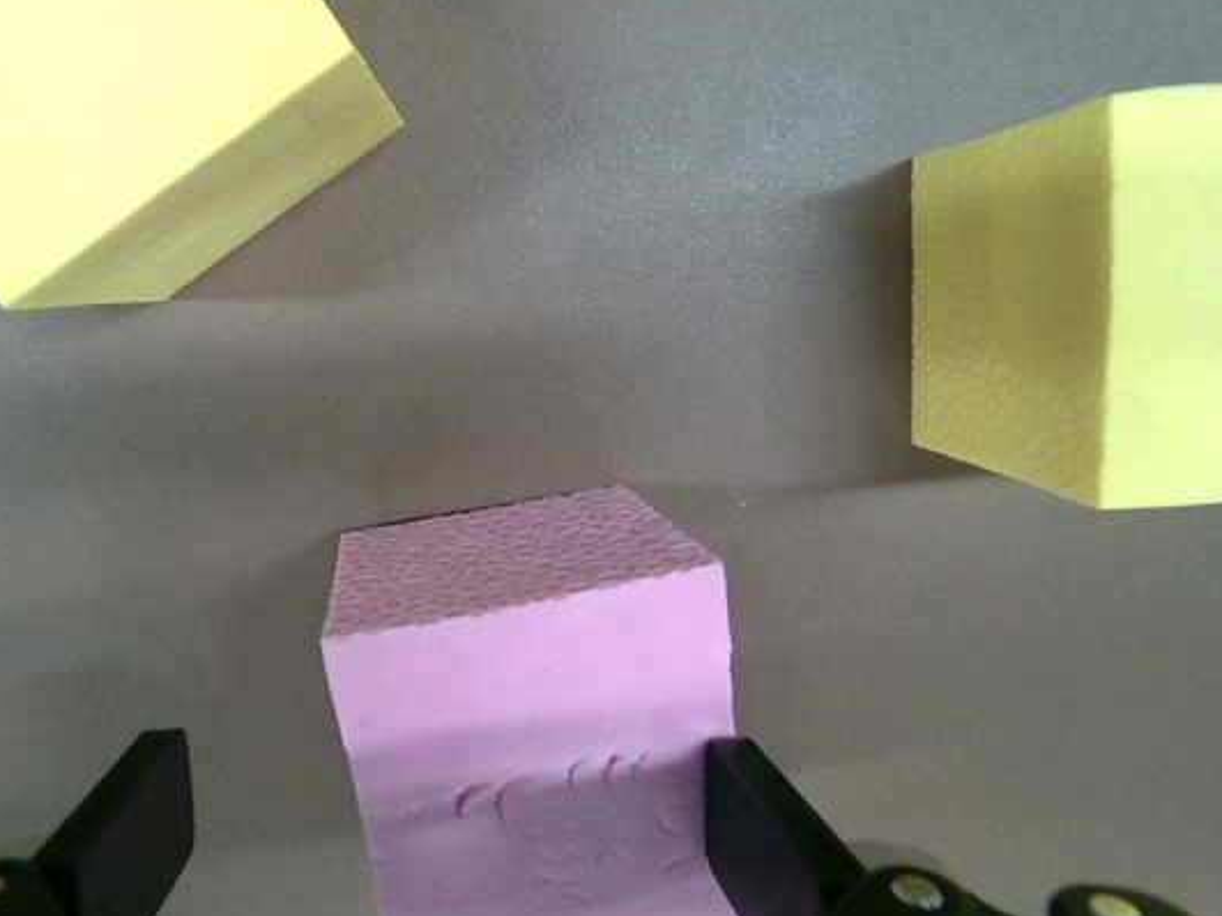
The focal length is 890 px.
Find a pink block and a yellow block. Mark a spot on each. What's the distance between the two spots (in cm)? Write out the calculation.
Pink block: at (530, 654), depth ≈ 13.3 cm
Yellow block: at (1075, 231), depth ≈ 13.0 cm
Difference across the image ≈ 10.2 cm
Depth difference = 13.3 - 13.0 = 0.3 cm
Total distance = √(difference across the image² + depth difference²) = √(10.2² + 0.3²) = 10.2 cm
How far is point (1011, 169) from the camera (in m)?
0.144
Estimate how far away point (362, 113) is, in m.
0.150
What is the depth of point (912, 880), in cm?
10.3
